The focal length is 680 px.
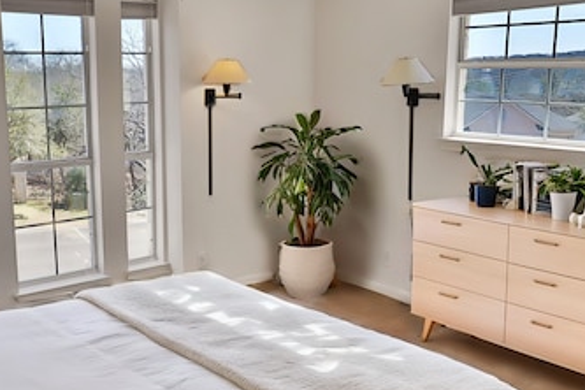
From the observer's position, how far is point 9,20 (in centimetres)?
384

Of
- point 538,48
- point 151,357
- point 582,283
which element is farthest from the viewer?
point 538,48

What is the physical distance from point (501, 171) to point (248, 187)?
1713 mm

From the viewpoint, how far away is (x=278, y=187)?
4.83m

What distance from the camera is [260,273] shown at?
5079mm

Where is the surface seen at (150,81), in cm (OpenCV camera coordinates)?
(-97, -77, 453)

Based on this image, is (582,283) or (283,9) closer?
(582,283)

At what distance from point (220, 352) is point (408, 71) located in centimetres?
247

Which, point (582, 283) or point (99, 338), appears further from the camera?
point (582, 283)

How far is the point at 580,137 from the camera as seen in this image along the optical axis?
13.0ft

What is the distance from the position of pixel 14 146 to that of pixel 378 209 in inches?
98.3

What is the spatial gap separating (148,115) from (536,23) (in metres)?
2.44

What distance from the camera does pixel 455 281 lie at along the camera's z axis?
392 cm

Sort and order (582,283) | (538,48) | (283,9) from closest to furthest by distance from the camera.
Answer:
(582,283) < (538,48) < (283,9)

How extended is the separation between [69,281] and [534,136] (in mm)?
2970

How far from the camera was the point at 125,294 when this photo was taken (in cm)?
294

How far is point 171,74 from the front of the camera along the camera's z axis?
4.45 meters

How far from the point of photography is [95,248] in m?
4.41

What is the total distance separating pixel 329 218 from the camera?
4.84 meters

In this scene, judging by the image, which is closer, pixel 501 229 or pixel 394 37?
pixel 501 229

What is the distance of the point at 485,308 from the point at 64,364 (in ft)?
7.76

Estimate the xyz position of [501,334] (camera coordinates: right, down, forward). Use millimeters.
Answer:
(1076, 731, 3743)

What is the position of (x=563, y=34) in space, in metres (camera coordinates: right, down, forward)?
(1.47, -0.88, 3.97)
